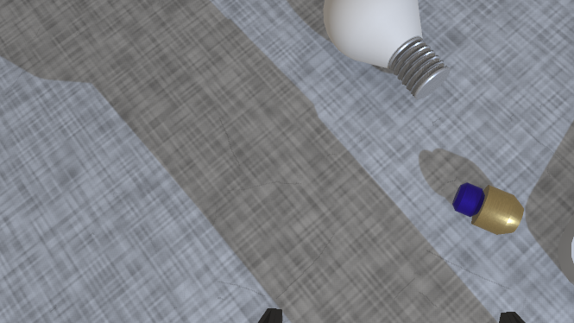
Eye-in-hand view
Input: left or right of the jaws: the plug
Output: right
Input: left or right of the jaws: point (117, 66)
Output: left
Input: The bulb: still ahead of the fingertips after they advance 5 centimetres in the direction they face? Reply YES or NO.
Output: YES
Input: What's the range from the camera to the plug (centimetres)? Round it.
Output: 22
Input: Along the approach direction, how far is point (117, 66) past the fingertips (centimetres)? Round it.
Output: 17
